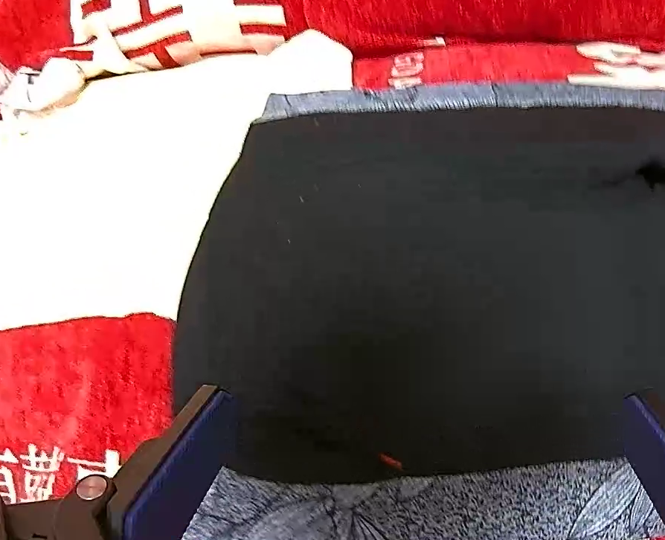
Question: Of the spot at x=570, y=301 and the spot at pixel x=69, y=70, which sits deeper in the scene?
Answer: The spot at pixel x=69, y=70.

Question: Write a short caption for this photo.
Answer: A gripper reaches over a dark cloth laid out on patterned fabric.

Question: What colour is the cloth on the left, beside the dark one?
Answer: The cloth on the left is white or cream.

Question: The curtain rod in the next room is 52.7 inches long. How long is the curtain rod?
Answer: 52.7 inches

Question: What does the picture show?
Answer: A black cloth lies on grey leaf-patterned fabric, with a pale cloth and red fabric with white markings around it, and gripper fingers at the lower edges.

